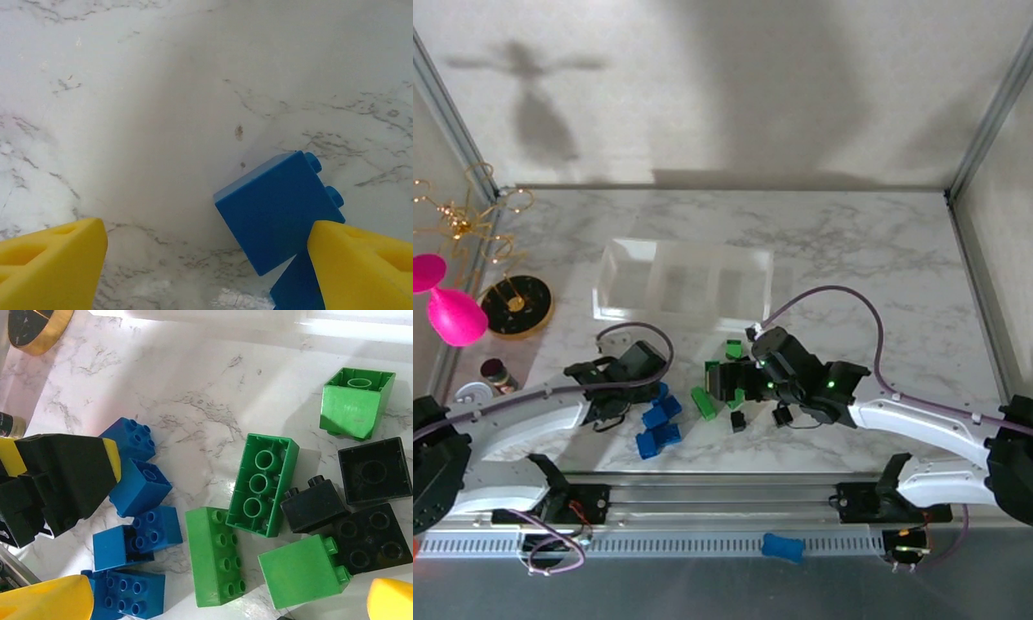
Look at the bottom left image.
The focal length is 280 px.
Is the green bricks seen at (263, 483) left or right of the gripper, and by how much?
(a) right 0.022 meters (b) left 0.022 meters
-> (a) right 0.022 meters
How far left or right should I steer the arm to line up with the black bricks seen at (371, 538)?
(a) right 0.074 meters (b) left 0.074 meters
-> (a) right 0.074 meters
how far forward along the approach axis is the green bricks seen at (263, 483) relative to the finger tips
(a) 0.284 meters (b) 0.170 meters (c) 0.102 meters
-> (c) 0.102 meters
Forward gap along the approach axis between gripper tips and the black bricks seen at (371, 538)?
(a) 0.017 meters (b) 0.025 meters (c) 0.052 meters (d) 0.036 meters
-> (c) 0.052 meters
